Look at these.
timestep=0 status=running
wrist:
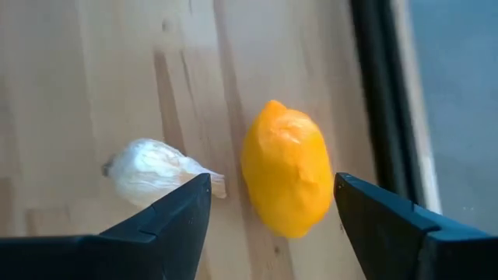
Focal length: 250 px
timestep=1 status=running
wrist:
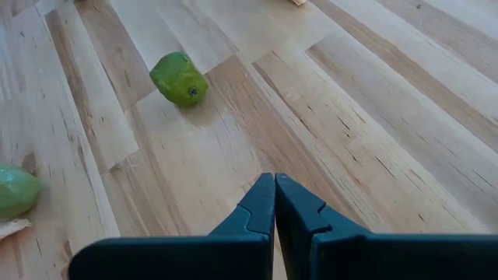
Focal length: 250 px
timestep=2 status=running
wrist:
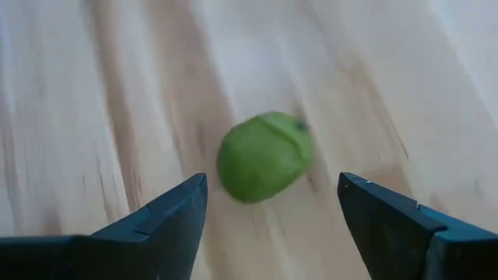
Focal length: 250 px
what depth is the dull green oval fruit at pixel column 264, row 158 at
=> 125 mm
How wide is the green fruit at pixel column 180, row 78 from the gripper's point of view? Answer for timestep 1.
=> 36 mm
